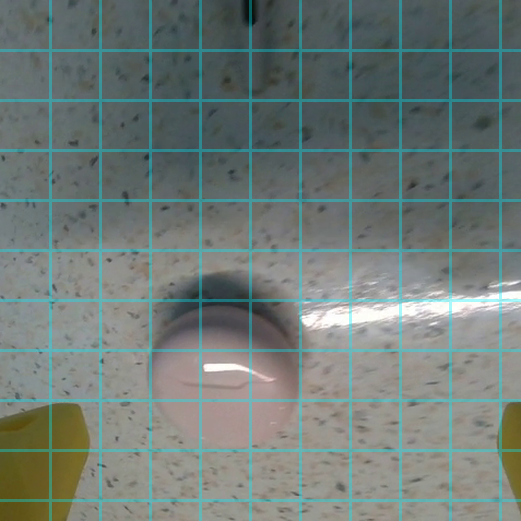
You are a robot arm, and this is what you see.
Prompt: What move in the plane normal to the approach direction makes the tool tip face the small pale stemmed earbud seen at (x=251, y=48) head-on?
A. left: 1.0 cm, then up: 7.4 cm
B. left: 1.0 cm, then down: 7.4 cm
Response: A.

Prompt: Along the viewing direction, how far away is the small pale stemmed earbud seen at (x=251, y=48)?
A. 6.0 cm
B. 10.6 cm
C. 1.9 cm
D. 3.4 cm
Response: B.

